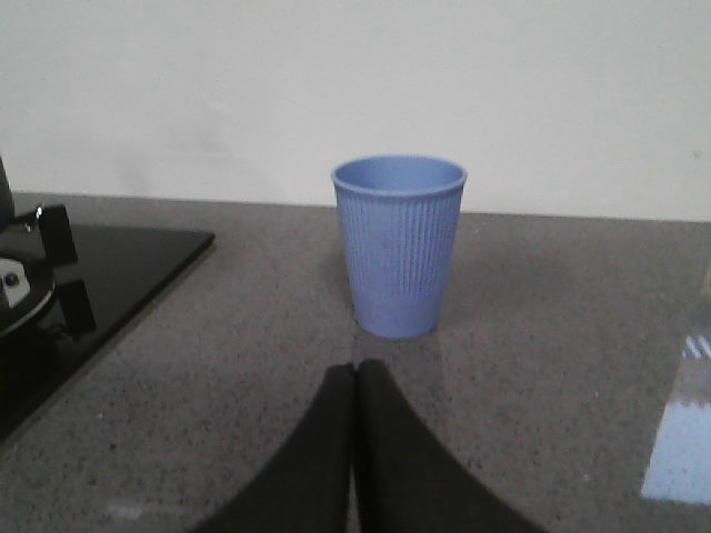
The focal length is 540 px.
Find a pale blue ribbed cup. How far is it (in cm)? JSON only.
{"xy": [398, 200], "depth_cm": 29.3}
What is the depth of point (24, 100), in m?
0.596
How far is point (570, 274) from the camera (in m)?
0.437
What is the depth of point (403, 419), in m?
0.083
